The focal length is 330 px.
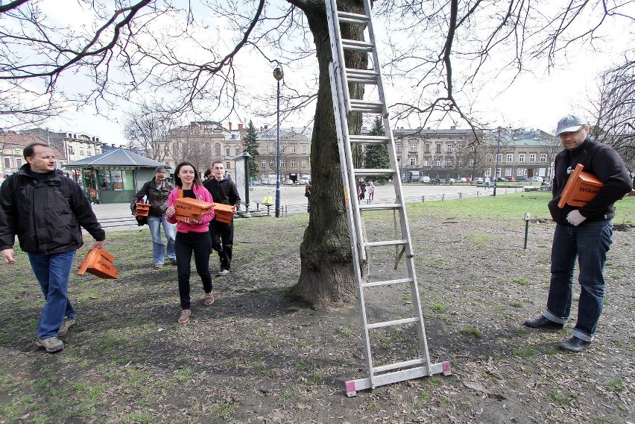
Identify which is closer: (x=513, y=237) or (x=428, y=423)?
(x=428, y=423)

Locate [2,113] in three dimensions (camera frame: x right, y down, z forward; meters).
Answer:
(-6.36, -1.98, 6.67)

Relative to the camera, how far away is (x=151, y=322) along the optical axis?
3.84 meters

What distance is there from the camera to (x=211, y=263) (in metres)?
6.64

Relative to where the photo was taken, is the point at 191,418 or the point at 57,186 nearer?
the point at 191,418

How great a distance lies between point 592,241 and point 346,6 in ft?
11.6

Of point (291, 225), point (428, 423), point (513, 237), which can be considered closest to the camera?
point (428, 423)

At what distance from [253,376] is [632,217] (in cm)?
1639

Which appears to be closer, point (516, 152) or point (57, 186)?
point (57, 186)

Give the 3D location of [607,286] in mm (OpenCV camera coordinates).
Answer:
(4263, 1089, 4848)

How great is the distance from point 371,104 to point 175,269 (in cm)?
488

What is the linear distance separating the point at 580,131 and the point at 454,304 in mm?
2370

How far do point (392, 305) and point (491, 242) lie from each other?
544cm

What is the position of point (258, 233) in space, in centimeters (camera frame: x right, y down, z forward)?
(-186, 67, 1034)

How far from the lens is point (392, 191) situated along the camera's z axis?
120ft

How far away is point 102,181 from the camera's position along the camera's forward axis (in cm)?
2542

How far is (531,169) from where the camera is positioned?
79375 mm

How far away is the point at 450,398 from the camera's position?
248cm

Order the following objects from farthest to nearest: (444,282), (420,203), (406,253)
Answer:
(420,203) > (444,282) > (406,253)

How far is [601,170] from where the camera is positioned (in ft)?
9.59

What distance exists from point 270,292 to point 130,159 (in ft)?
81.1

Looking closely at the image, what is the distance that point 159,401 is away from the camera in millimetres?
2484

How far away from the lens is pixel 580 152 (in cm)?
315
